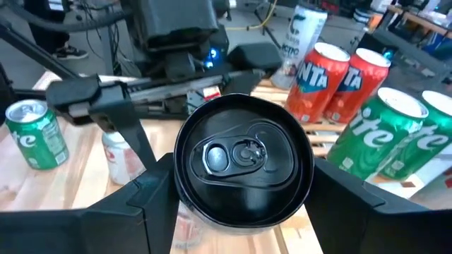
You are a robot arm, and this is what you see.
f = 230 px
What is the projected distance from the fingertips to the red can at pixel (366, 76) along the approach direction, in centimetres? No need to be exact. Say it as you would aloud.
Twenty-six centimetres
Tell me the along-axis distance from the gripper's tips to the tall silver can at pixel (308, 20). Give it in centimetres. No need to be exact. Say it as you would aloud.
Thirty-two centimetres
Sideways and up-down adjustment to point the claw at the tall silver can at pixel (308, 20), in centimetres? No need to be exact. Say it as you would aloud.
Right: thirteen centimetres and up: eight centimetres
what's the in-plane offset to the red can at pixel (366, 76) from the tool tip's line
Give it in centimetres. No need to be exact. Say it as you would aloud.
Right: twenty-one centimetres and up: zero centimetres
